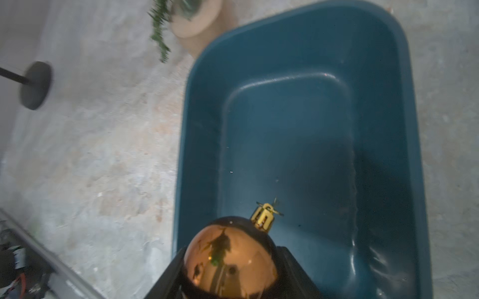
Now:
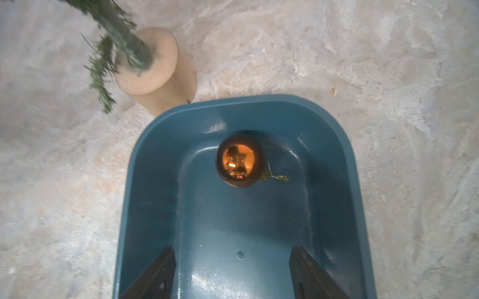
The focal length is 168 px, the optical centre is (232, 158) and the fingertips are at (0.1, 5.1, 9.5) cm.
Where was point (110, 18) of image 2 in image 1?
out of view
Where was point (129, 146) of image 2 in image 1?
[179, 94]
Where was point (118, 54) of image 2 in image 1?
[173, 4]
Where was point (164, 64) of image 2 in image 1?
[211, 6]
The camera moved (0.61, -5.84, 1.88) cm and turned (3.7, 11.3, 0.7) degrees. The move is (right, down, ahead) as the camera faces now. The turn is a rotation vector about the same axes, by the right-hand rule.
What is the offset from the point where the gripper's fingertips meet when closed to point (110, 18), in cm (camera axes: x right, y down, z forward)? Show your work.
In image 1: out of view, so can't triangulate
Depth ≈ 13.3 cm
Right of the camera ≈ -9.6 cm
Down from the camera ≈ -10.4 cm
Offset = (right, down, depth) - fingertips = (-9.6, -10.4, 13.3) - (0.1, 5.1, 9.5) = (-9.7, -15.5, 3.8) cm
Would closing now pinch that exact spot? no
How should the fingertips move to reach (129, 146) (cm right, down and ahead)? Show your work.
In image 1: (179, 94)
Lens distortion: small, but non-square pixels can throw off triangulation
Depth ≈ 22.3 cm
Right of the camera = (x - centre x) · depth / focal length = (129 - 232) · 22.3 / 168 = -13.7 cm
Down from the camera = (y - centre y) · depth / focal length = (146 - 158) · 22.3 / 168 = -1.6 cm
Offset = (right, down, depth) - fingertips = (-13.7, -1.6, 22.3) - (0.1, 5.1, 9.5) = (-13.8, -6.7, 12.8) cm
Would closing now pinch that exact spot? no
